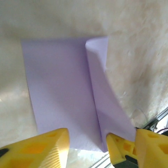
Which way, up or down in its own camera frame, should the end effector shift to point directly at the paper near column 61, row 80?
up

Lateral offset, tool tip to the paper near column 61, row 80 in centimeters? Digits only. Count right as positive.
-4.1

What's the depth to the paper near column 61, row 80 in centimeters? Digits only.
14.1

